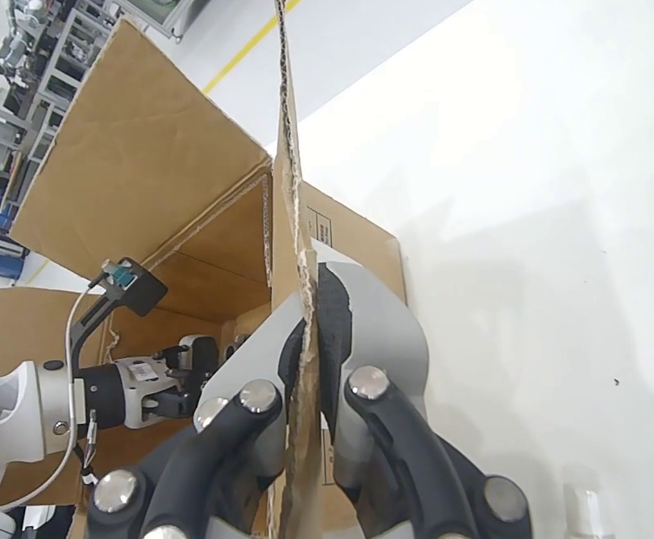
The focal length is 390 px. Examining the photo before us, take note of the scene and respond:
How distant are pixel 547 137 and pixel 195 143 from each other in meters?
0.27

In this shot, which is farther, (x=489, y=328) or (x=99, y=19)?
(x=99, y=19)

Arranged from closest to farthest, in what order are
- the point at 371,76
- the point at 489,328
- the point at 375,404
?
the point at 375,404
the point at 489,328
the point at 371,76

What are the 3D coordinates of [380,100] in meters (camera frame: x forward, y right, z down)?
(0.465, 0.058, -0.195)

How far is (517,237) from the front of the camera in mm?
306

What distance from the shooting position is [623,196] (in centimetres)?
26.3

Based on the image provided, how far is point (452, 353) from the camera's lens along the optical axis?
31.3 centimetres

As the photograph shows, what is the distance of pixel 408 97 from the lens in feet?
1.42

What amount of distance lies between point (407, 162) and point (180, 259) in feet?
0.82

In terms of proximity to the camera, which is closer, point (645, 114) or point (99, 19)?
point (645, 114)

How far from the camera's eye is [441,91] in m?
0.40

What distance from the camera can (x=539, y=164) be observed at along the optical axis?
31.1 centimetres

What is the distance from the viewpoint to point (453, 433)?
292 millimetres

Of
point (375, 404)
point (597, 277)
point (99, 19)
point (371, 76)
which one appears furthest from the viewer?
point (99, 19)

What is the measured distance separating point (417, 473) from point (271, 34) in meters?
2.55

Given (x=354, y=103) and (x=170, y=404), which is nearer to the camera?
(x=170, y=404)

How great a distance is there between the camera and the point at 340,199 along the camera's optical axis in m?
0.46

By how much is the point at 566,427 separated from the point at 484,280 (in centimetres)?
12.1

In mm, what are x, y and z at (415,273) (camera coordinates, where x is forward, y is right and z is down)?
(362, 77, 6)

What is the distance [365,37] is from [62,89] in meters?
4.19

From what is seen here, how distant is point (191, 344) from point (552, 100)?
0.40m

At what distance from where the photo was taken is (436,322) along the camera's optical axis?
33.2cm

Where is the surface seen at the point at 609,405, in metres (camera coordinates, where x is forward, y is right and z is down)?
(0.231, 0.174, 0.084)
